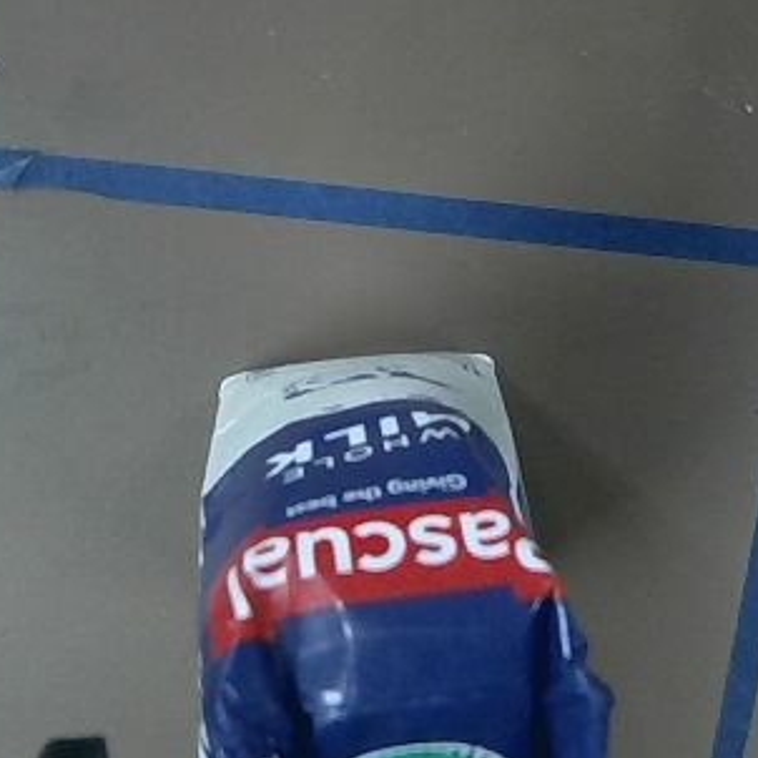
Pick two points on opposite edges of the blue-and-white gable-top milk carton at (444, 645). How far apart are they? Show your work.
Real size ≈ 5.1 cm
Edges: (200, 649), (587, 644)
Size in the image = √((587 - 200)² + (649 - 644)²) = 387 px
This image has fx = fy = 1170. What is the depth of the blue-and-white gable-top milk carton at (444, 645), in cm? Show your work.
Distance from the camera = focal length · real size / size in the image = 1170 · 5.1 / 387 = 15.4 cm
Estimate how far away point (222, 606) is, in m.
0.155
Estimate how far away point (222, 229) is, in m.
0.306
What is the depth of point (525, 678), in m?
0.148
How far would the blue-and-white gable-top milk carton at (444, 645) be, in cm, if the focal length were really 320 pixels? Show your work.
Distance from the camera = focal length · real size / size in the image = 320 · 5.1 / 387 = 4.2 cm
